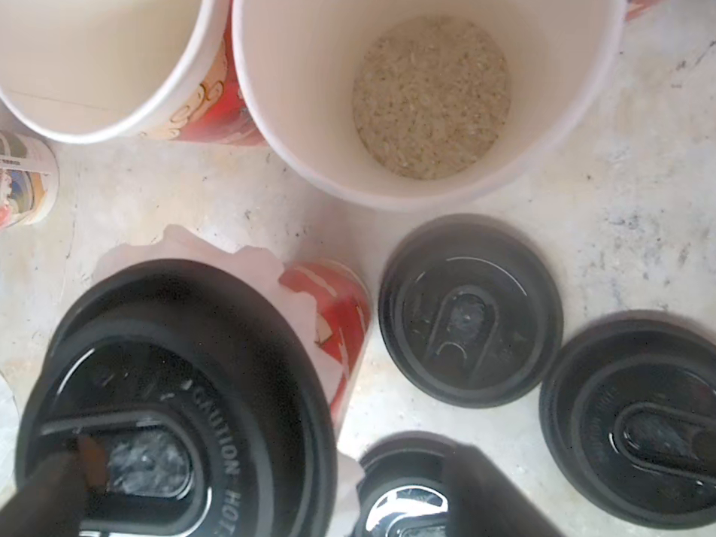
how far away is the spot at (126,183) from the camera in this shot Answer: approximately 31.6 centimetres
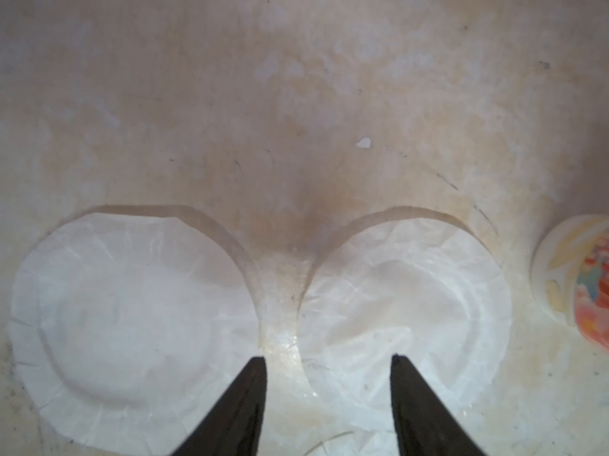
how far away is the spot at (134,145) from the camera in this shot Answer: approximately 13.2 centimetres
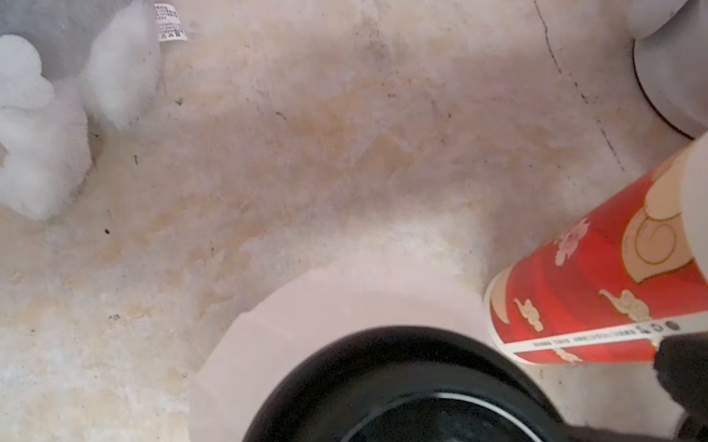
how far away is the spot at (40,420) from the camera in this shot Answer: approximately 22.9 centimetres
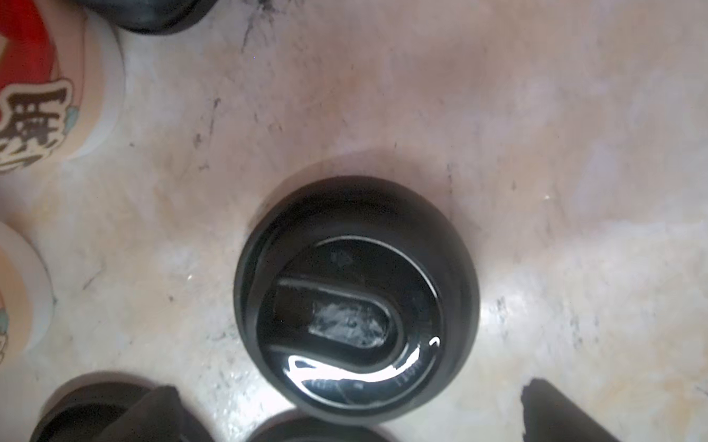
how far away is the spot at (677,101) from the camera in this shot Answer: approximately 11.3 centimetres
